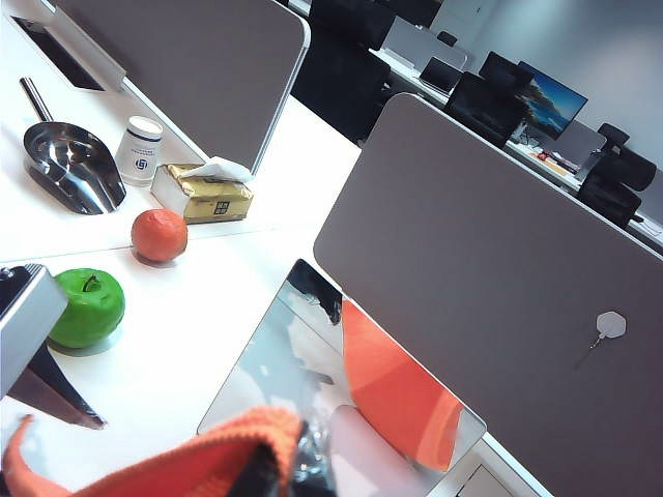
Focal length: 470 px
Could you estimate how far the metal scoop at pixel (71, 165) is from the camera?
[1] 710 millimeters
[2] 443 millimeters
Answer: [1]
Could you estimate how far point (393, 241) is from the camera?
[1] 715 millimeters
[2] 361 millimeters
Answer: [1]
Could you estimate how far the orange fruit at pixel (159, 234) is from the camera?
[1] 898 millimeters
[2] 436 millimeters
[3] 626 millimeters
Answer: [3]
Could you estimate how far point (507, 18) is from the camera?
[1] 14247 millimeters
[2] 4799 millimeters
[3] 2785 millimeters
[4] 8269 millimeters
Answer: [2]
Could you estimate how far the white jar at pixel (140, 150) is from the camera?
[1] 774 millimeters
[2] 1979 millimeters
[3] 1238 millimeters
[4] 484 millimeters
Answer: [1]
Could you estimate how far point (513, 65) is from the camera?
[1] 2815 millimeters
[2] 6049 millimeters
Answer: [1]
